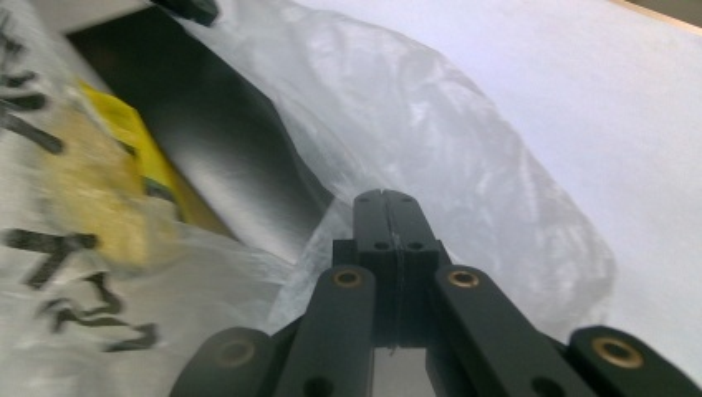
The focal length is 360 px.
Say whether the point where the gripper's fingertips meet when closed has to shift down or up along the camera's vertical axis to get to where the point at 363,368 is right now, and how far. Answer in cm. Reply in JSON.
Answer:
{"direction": "down", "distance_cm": 1.7}

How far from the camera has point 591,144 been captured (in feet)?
0.726

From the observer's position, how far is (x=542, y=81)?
255 millimetres

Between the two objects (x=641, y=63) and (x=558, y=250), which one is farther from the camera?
(x=641, y=63)

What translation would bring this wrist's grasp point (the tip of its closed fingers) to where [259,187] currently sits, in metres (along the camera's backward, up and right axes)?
(-0.070, 0.012, -0.055)

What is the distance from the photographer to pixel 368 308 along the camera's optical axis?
0.063 m

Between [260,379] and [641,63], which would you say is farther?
[641,63]

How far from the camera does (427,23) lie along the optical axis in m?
0.293

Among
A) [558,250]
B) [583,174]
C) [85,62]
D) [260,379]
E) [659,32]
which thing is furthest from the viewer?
[659,32]

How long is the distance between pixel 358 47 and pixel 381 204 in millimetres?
188

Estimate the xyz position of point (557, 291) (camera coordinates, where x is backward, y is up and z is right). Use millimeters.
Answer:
(-168, -44, 97)

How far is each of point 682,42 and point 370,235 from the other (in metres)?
0.361

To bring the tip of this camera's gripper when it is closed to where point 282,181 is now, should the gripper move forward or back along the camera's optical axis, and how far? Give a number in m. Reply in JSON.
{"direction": "forward", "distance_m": 0.072}

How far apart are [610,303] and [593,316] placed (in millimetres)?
12

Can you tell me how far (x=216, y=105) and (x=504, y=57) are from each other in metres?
0.210

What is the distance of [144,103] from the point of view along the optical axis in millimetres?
216

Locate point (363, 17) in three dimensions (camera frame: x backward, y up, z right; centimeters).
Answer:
(-29.5, 14.9, 1.1)

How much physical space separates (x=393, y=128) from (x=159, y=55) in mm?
167

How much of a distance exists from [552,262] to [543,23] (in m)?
0.225

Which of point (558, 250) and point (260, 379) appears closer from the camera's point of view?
point (260, 379)

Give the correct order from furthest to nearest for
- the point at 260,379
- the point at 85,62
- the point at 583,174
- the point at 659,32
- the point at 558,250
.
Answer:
the point at 659,32 > the point at 85,62 > the point at 583,174 > the point at 558,250 > the point at 260,379

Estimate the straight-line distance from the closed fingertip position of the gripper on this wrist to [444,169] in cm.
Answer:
10.7

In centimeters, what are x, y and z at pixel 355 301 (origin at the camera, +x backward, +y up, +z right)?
(-6.4, -1.9, 0.1)

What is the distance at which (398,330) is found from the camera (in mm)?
79

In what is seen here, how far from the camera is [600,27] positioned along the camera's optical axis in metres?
0.299

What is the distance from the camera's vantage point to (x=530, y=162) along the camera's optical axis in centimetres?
21.0

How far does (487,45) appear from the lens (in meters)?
0.278
